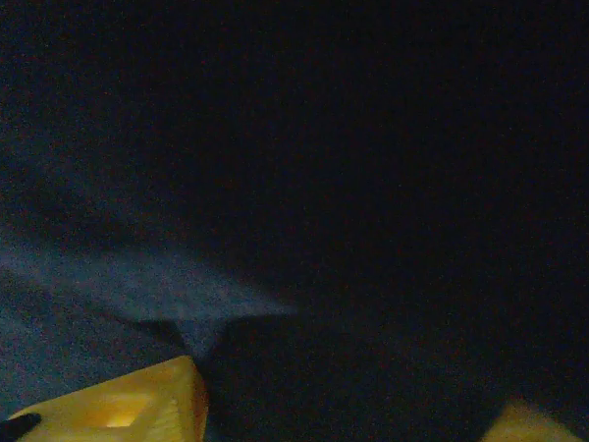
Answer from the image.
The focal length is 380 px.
The estimated depth of the point at (131, 409) from the camera is 7.1 centimeters.
The direct distance between the point at (385, 375) and the point at (321, 108) works out to 5.8 centimeters.
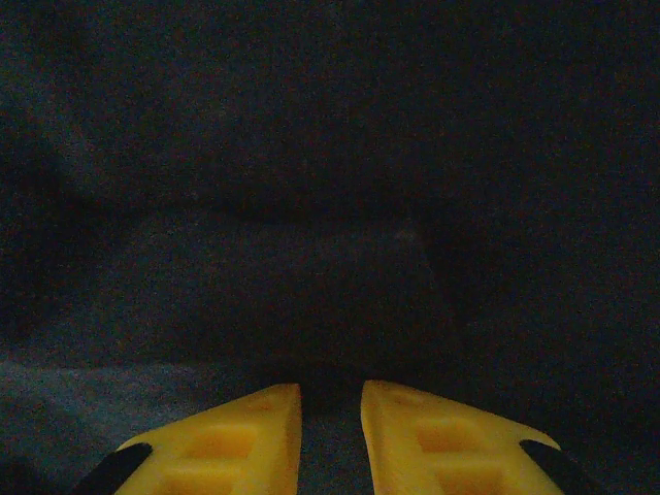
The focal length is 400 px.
The estimated depth of the point at (347, 278) from the camera is 7.7 centimeters.
The direct distance between the point at (133, 186) and the point at (306, 76) works out to 4.1 centimeters.
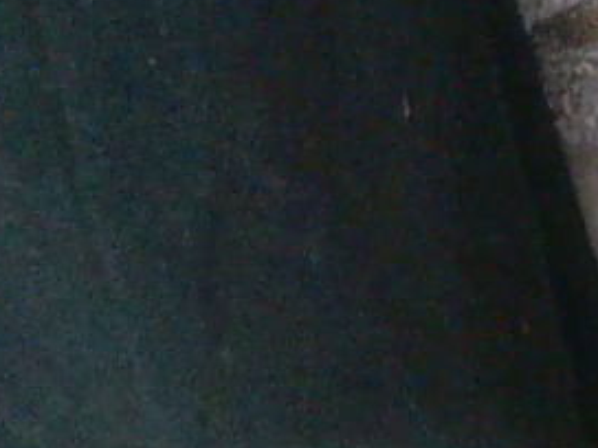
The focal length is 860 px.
The estimated depth of the point at (67, 104) from the camera is 11.2 centimeters.
The direct distance between the point at (541, 77) and the point at (249, 176) works out to 3.4 centimeters.
